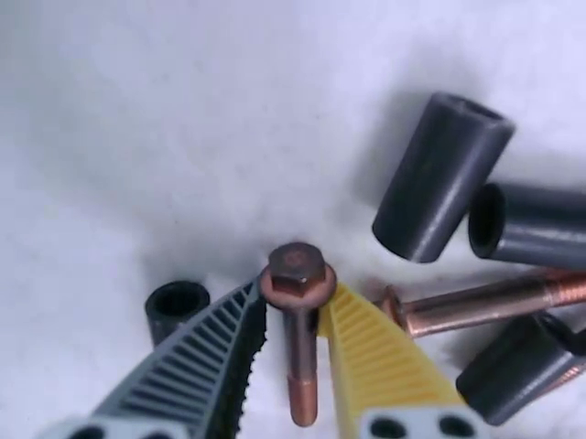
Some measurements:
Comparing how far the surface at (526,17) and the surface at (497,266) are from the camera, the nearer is the surface at (526,17).
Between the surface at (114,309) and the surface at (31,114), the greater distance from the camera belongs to the surface at (114,309).
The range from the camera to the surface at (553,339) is 4.5 inches.
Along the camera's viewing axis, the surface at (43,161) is 4.3 inches out.
